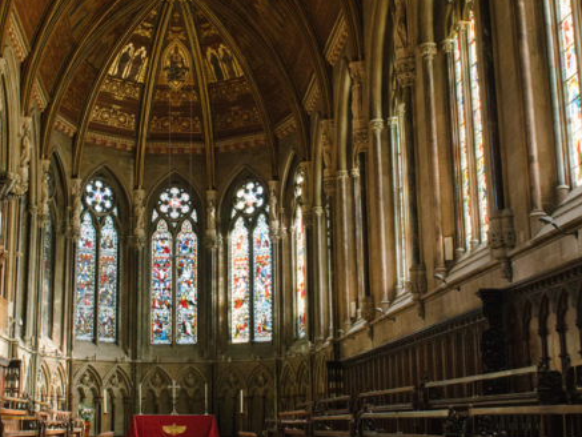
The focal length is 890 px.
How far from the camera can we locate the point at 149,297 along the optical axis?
112 ft

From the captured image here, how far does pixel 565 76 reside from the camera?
42.2ft

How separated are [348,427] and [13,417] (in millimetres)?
5310

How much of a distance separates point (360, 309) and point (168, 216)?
45.8ft

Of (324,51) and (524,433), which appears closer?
(524,433)

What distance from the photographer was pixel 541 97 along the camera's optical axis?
13.2 metres

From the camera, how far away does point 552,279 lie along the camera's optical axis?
1197cm

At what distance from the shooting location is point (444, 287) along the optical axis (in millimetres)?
16455

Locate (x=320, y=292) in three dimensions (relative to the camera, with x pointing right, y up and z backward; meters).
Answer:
(0.92, -2.41, -29.62)

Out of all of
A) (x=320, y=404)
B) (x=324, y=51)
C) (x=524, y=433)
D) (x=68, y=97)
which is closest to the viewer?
(x=524, y=433)

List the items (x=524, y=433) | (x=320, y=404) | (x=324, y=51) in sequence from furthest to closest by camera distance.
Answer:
(x=324, y=51)
(x=320, y=404)
(x=524, y=433)

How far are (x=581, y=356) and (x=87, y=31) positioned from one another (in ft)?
75.1

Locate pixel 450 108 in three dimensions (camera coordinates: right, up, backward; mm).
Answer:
(2982, 2082, -17203)

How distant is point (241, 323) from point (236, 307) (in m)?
0.65

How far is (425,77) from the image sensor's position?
1811 cm

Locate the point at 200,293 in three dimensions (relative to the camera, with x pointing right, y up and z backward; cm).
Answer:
(-354, -291, -3454)

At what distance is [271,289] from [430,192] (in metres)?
17.1

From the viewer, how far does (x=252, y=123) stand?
34.7 metres

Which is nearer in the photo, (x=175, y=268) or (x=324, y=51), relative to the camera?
(x=324, y=51)

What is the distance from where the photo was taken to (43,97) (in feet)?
97.1

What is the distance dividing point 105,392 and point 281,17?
49.1ft

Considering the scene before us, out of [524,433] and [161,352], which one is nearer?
[524,433]

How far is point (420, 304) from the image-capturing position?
17.8m
